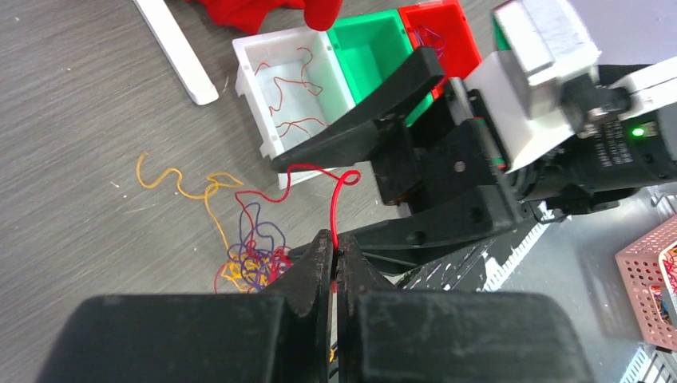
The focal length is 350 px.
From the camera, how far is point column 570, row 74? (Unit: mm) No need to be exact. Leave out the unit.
128
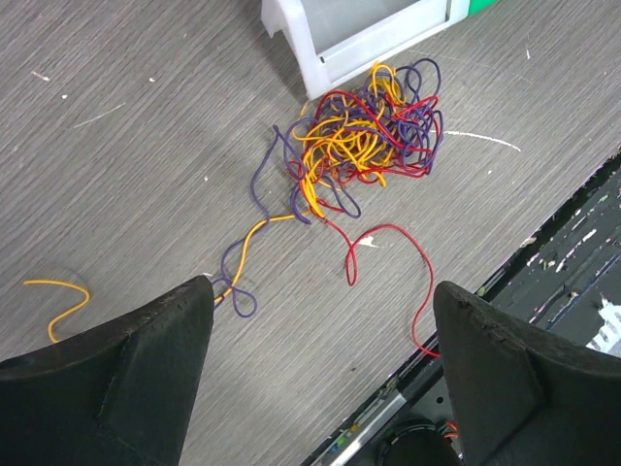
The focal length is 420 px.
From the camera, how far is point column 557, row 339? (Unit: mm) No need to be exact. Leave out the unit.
88
